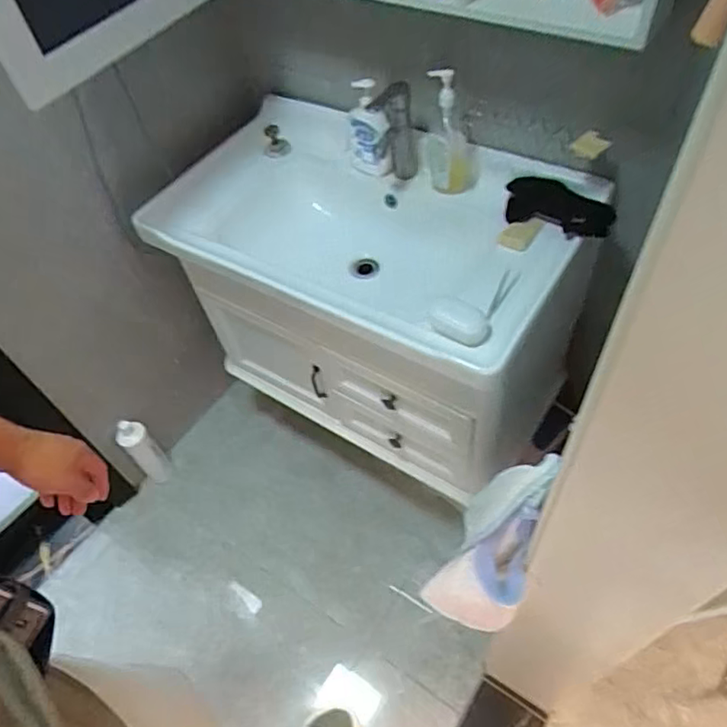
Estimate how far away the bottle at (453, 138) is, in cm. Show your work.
Edge pixels: (434, 69), (458, 194)
Actual span ≈ 22.3 cm
Apparent span = √((458 - 434)² + (194 - 69)²) = 127 px
Focal length ≈ 570 px
Depth = focal length · actual span / apparent span = 570 · 22.3 / 127 = 100.1 cm
